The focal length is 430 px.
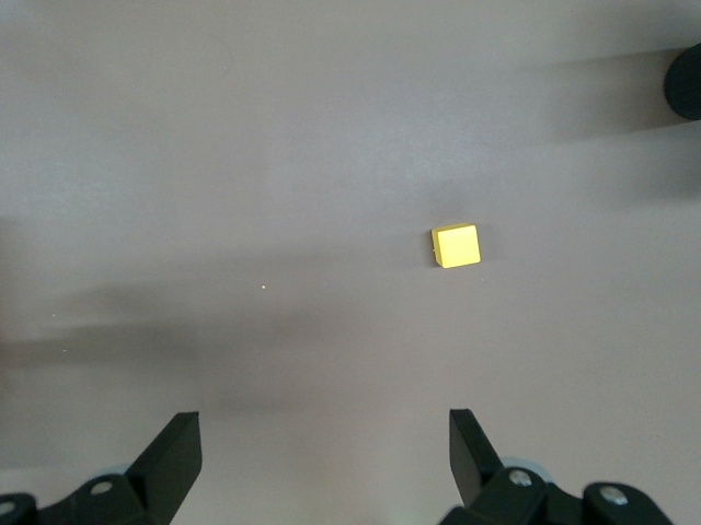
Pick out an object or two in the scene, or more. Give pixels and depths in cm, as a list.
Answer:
- block (455, 245): 54.9 cm

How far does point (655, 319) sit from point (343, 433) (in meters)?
0.490

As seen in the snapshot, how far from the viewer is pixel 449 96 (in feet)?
1.855

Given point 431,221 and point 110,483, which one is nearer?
point 110,483

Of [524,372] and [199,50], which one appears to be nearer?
[199,50]

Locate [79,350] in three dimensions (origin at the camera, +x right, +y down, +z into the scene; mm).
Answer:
(-408, 129, 625)

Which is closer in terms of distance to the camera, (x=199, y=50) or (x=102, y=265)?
(x=199, y=50)

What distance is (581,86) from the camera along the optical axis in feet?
1.843

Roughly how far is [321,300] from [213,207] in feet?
0.658

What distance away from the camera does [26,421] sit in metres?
0.645

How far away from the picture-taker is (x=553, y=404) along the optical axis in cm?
63.4

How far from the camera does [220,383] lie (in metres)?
0.633

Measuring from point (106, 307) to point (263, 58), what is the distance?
0.418 metres

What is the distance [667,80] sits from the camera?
0.553 metres

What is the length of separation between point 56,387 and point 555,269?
2.496 feet

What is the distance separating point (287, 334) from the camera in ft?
2.032

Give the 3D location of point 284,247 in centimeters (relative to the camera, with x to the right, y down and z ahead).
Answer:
(-9.7, -2.3, 59.9)

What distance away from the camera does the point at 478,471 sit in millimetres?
118
